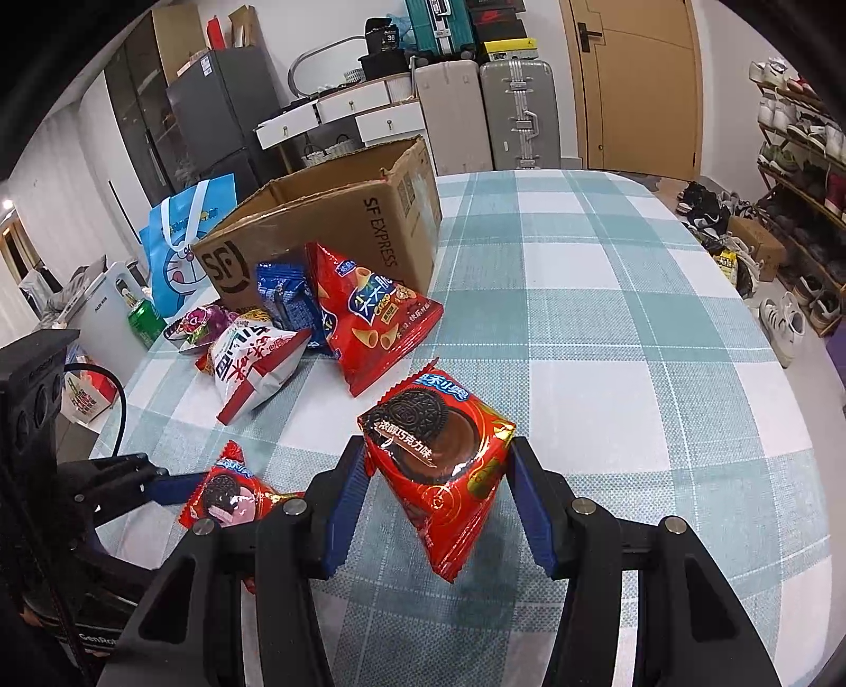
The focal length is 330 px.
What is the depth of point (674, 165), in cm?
147.0
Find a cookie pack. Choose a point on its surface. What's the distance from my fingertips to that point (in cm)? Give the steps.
Where the fingertips would meet: at (441, 455), depth ≈ 12.9 cm
Cookie pack: at (438, 460), depth ≈ 10.3 cm
Forward = object depth - fingertip depth = 10.3 - 12.9 = -2.6 cm
Right of the fingertips ≈ -0.1 cm
Down from the fingertips ≈ -0.6 cm
Straight-line distance = √(forward² + right² + down²) = √((-2.6)² + (-0.1)² + (-0.6)²) = 2.7 cm
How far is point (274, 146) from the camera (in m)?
1.434
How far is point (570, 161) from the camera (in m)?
1.707
